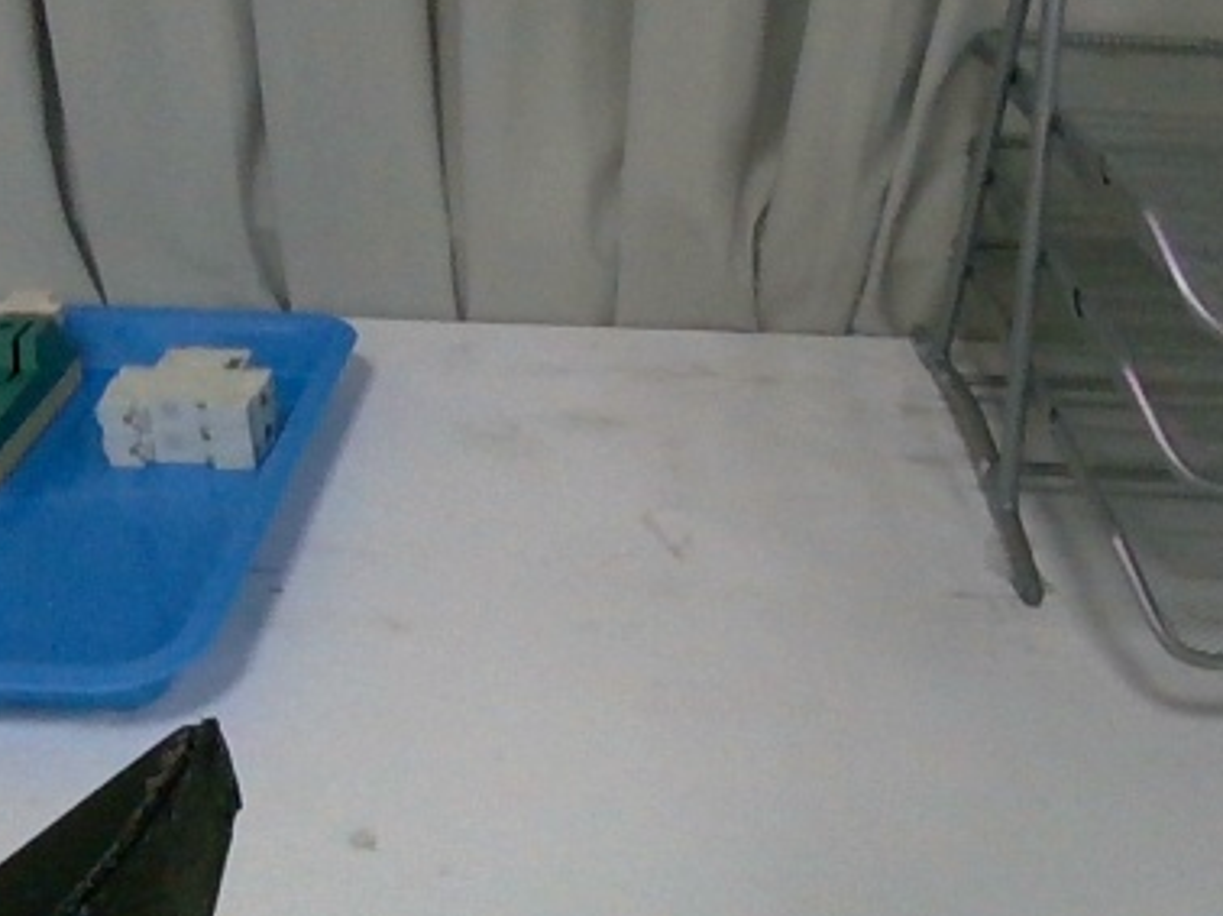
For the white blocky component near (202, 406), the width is 83mm.
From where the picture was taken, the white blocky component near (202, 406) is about 627mm away.
